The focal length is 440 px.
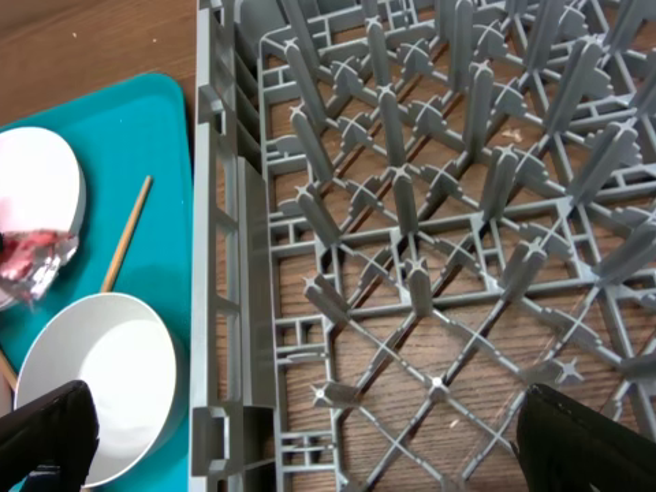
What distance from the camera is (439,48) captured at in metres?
0.351

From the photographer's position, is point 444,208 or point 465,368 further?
point 444,208

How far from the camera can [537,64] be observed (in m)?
0.314

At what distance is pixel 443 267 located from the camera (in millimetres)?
295

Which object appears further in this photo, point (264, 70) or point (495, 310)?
point (264, 70)

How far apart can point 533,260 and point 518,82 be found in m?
0.172

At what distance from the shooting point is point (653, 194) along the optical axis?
281 millimetres

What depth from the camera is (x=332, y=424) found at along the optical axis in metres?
0.269

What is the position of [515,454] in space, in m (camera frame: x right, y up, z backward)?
(0.104, -0.116, -0.251)

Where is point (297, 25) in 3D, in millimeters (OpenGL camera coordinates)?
(-23, 165, -329)

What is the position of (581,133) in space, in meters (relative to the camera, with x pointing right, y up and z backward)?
(0.169, 0.076, -0.304)

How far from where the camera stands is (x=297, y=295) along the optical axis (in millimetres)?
320

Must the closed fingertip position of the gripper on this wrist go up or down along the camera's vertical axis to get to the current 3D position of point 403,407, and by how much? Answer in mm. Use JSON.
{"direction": "down", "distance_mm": 66}

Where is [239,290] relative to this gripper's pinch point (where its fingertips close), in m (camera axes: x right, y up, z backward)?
(-0.048, 0.008, -0.171)

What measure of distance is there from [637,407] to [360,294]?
0.536 feet

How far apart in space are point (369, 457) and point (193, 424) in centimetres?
12.0

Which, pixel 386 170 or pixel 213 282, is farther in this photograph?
pixel 386 170

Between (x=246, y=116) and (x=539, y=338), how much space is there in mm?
253

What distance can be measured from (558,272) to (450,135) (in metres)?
0.116

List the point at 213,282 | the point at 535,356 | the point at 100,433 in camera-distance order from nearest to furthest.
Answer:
the point at 213,282, the point at 535,356, the point at 100,433

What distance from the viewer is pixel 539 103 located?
0.314 meters

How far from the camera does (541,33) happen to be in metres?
0.288

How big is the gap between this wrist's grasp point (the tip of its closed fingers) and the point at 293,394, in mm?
210

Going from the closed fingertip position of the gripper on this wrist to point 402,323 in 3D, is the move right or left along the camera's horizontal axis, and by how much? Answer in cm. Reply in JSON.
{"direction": "right", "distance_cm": 5.2}

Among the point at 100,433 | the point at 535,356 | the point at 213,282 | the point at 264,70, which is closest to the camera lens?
the point at 213,282

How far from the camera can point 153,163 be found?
38.8 centimetres

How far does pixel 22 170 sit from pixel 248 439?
0.356m
